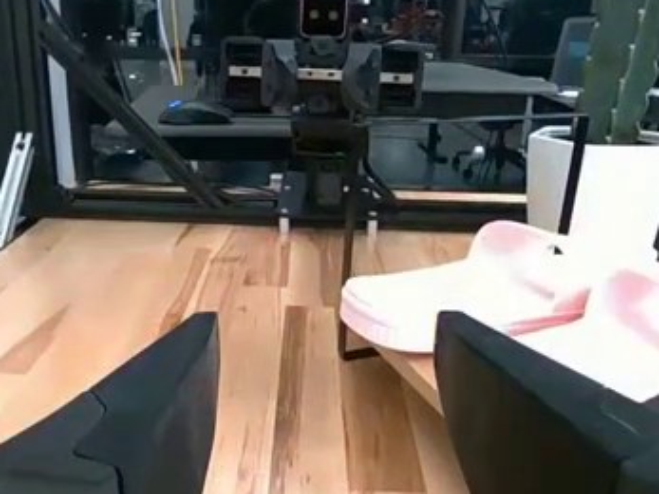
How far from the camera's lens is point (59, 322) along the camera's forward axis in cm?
50.4

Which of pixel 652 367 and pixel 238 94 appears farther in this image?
pixel 238 94

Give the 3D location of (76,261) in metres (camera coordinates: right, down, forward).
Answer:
(-0.267, 0.015, 0.629)

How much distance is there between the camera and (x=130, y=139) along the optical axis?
2.408 feet

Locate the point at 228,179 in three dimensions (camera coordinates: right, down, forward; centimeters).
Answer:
(-17.5, -11.7, 105.4)

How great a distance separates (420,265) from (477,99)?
525 mm

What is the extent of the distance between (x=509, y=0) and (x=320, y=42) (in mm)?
3465

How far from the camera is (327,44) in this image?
578 millimetres

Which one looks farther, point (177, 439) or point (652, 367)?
point (652, 367)

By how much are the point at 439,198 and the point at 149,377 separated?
79.5cm

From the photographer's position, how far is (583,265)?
0.441 meters

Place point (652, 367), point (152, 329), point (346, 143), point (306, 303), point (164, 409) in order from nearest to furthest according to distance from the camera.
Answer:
point (164, 409), point (652, 367), point (152, 329), point (306, 303), point (346, 143)

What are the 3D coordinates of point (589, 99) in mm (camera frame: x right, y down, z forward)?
(257, -147, 630)

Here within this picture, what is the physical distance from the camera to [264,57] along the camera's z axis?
0.572 m

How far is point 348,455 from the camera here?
37.1 centimetres

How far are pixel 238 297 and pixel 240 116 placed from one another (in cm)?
58.5

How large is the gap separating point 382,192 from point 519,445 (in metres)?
0.718

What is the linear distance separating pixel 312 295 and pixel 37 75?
1.406 ft

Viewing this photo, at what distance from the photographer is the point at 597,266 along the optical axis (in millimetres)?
434

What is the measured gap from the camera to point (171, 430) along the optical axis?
0.071 meters

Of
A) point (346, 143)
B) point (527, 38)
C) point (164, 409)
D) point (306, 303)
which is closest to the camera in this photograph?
point (164, 409)

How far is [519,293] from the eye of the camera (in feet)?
1.437

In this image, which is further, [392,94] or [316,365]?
[392,94]
